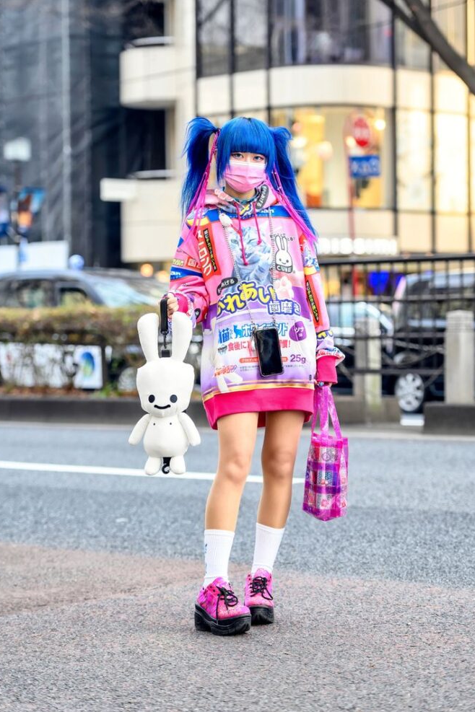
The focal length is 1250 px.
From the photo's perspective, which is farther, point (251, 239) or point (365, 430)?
point (365, 430)

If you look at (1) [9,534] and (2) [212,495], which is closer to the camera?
(2) [212,495]

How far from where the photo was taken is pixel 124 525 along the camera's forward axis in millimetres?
6644

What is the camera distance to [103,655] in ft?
12.8

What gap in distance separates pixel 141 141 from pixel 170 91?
2.25 metres

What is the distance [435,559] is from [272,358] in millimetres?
1672

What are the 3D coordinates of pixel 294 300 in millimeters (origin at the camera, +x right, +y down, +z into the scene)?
(196, -190, 4270)

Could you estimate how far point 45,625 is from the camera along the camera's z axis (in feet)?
14.2

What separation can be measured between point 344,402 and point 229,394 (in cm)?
804

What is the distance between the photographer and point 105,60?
3610cm

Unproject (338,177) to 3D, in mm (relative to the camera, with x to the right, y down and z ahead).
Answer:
(2665, -4704, 32847)

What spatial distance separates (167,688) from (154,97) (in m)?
33.1

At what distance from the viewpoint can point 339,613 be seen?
4386mm

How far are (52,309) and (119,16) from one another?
76.7 feet

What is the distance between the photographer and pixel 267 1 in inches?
1280

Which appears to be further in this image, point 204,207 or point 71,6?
point 71,6

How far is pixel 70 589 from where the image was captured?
4.99 meters

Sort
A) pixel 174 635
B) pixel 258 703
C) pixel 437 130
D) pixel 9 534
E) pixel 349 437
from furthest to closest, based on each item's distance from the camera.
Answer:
pixel 437 130 > pixel 349 437 > pixel 9 534 > pixel 174 635 > pixel 258 703

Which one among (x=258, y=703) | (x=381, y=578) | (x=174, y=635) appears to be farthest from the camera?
(x=381, y=578)

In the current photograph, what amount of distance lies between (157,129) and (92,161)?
7.87 ft

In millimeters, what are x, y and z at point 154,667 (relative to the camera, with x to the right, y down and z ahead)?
(-247, 933, 3739)

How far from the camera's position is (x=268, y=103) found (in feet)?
108

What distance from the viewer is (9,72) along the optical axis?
3667 cm
